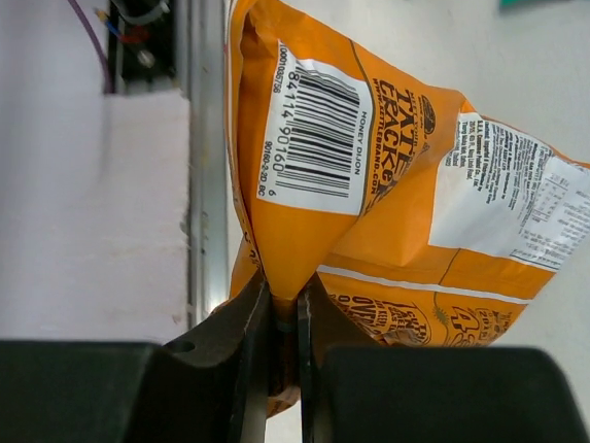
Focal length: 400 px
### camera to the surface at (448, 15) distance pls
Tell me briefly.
It's 45.8 cm away.

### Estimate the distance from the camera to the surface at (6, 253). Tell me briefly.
It's about 46.9 cm away.

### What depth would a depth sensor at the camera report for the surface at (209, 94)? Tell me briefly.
The depth is 48.9 cm.

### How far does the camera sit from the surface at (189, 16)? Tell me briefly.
I'd estimate 53.1 cm.

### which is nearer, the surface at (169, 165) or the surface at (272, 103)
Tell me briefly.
That would be the surface at (272, 103).

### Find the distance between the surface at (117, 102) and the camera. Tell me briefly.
The camera is 50.1 cm from the surface at (117, 102).

